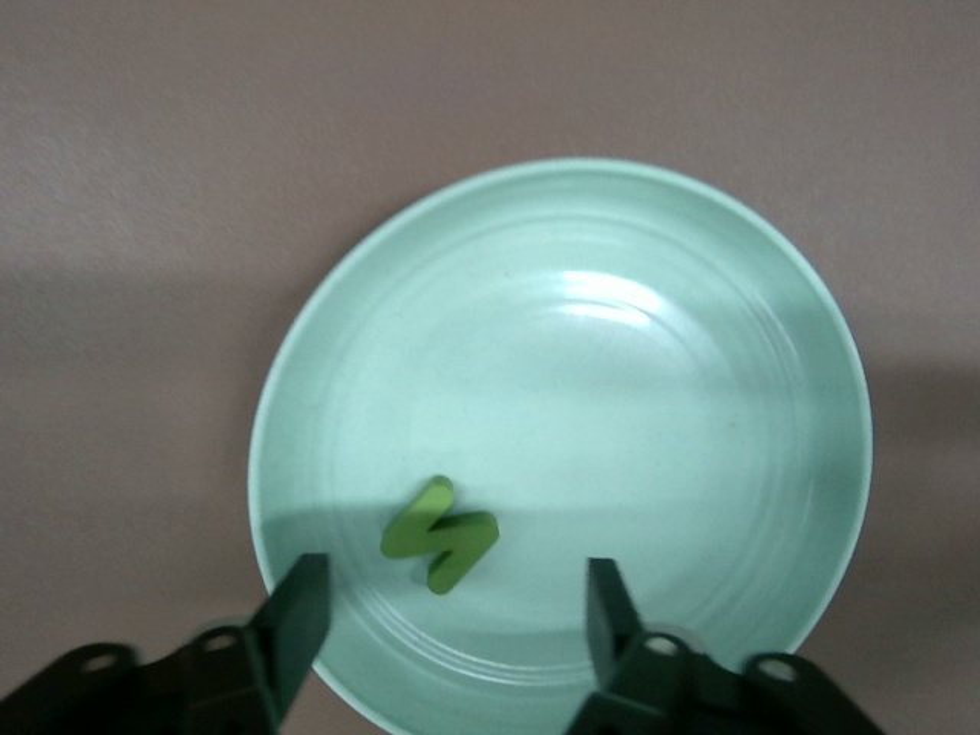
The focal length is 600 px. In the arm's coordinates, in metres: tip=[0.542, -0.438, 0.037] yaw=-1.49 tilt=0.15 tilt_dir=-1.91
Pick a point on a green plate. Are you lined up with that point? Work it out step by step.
Green plate: pixel (764, 276)
Spot straight below the gripper: (450, 549)
Gap right in the picture ~ 0.102 m
Gap up in the picture ~ 0.087 m
Picture right, in the arm's axes = (cos(yaw), sin(yaw)) = (cos(-1.49), sin(-1.49)) = (0.081, -0.997)
Picture up, in the arm's axes = (-sin(yaw), cos(yaw)) = (0.997, 0.081)
Move = gap right * picture right + gap up * picture up = 0.102 * (0.081, -0.997) + 0.087 * (0.997, 0.081) = (0.095, -0.095) m
Goal = tip + move = (0.542, -0.438) + (0.095, -0.095) = (0.637, -0.533) m
Distance to move = sqrt(0.095**2 + (-0.095)**2) = 0.134 m
Lined up (within 0.02 m)? 0.134 >= 0.02, so no
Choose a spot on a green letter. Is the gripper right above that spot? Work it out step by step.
Green letter: pixel (440, 536)
Spot straight below the gripper: (450, 549)
Gap right in the picture ~ -0.004 m
Gap up in the picture ~ 0.004 m
Picture right, in the arm's axes = (cos(yaw), sin(yaw)) = (cos(-1.49), sin(-1.49)) = (0.081, -0.997)
Picture up, in the arm's axes = (-sin(yaw), cos(yaw)) = (0.997, 0.081)
Move = gap right * picture right + gap up * picture up = -0.004 * (0.081, -0.997) + 0.004 * (0.997, 0.081) = (0.004, 0.004) m
Goal = tip + move = (0.542, -0.438) + (0.004, 0.004) = (0.546, -0.434) m
Distance to move = sqrt(0.004**2 + 0.004**2) = 0.006 m
Lined up (within 0.02 m)? 0.006 < 0.02, so yes
